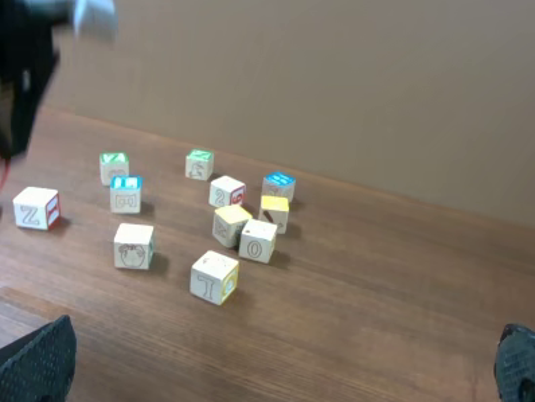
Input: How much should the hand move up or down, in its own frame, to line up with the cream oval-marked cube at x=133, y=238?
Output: 13.2 cm down
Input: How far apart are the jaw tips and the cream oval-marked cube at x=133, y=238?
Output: Around 32.0 cm
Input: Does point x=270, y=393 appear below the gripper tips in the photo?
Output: Yes
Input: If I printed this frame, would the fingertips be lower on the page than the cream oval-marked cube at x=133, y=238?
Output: Yes
